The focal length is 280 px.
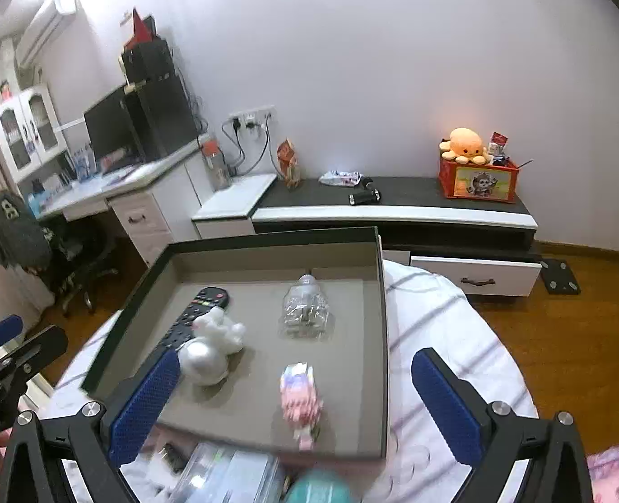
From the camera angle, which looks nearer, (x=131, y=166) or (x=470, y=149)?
(x=470, y=149)

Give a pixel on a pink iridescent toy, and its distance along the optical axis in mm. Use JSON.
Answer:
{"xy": [299, 398], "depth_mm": 168}

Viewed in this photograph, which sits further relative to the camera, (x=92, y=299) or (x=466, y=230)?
(x=92, y=299)

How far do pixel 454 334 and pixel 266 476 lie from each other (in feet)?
0.684

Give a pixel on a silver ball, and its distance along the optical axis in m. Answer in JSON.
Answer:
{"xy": [204, 362], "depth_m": 0.217}

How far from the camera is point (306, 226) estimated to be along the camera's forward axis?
1.102 m

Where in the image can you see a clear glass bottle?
(306, 308)

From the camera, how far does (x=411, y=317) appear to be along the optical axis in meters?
0.264

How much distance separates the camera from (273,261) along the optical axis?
1.133ft

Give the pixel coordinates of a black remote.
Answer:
(191, 319)

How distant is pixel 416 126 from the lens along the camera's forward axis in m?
1.085

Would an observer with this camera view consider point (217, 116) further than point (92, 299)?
No

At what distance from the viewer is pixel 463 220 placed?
904 mm

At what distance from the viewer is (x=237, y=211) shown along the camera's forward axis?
3.813 ft

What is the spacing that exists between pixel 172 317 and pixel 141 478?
0.207 meters

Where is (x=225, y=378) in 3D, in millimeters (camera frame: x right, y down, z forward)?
(-81, 122, 241)

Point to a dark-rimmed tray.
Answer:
[378, 307]

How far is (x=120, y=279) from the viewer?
168.7 cm

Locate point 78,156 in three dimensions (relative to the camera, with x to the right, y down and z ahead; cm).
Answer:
(-180.1, -80.4, 154.0)

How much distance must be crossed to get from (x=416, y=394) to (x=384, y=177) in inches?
46.93

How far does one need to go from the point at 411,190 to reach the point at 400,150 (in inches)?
8.40

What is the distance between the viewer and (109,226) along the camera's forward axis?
2.013 metres

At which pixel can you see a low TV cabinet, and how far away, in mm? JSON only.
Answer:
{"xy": [394, 215], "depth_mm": 987}
